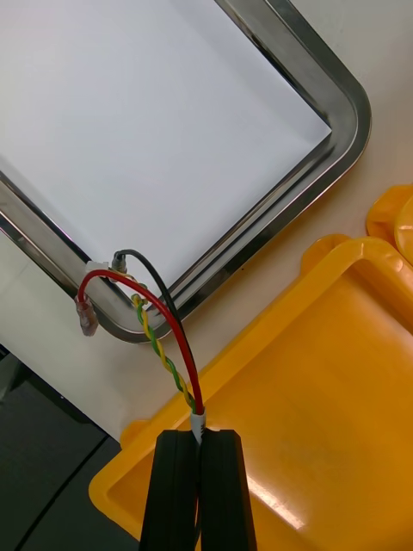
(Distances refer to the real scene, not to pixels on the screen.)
what is distance between the spot at pixel 261,330 and the spot at pixel 102,413 -> It's about 20.3 cm.
Need depth of the spot at pixel 51,103 from the camera. -> It's about 26.6 cm away.
Give the depth of the spot at pixel 315,142 relative to the camera. -> 25.8 cm from the camera.
What's the depth to the spot at pixel 102,413? -> It's 33.9 cm away.
How do the spot at pixel 152,316 and the spot at pixel 261,330 compare, which is closer to the camera? -> The spot at pixel 261,330 is closer.
Less than 20 cm from the camera: is that where the spot at pixel 21,136 is? True or false? -> False
